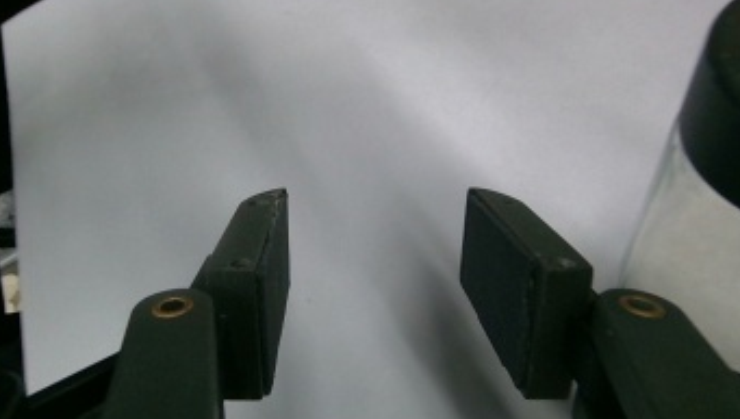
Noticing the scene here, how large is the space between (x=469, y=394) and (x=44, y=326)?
0.147 meters

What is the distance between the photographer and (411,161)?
16.1 centimetres

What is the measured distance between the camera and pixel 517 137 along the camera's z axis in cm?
15.6

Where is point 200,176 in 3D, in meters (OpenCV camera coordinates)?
(-0.067, -0.013, 0.182)

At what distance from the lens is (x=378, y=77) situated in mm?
189

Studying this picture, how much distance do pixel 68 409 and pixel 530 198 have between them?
0.405ft

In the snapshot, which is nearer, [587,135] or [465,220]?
[465,220]

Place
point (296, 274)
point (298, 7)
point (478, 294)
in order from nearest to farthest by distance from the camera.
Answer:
1. point (478, 294)
2. point (296, 274)
3. point (298, 7)

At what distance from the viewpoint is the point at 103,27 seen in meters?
0.277

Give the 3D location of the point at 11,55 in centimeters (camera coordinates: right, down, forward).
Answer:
(-23.5, -10.1, 29.1)

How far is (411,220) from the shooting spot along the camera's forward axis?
14.8 cm

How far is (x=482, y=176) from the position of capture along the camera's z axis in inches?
5.94

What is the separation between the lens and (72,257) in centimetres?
17.5

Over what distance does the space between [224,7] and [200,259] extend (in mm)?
158

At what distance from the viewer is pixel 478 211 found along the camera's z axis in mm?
94

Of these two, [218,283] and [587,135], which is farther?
[587,135]

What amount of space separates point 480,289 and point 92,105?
0.225m

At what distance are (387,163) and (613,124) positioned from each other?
0.071m

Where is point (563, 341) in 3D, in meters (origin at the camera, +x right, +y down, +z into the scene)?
(0.029, 0.020, 0.074)

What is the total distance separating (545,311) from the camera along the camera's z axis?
7.3 centimetres

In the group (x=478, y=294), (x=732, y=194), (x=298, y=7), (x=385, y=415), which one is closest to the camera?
(x=732, y=194)

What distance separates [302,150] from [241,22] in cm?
10.5
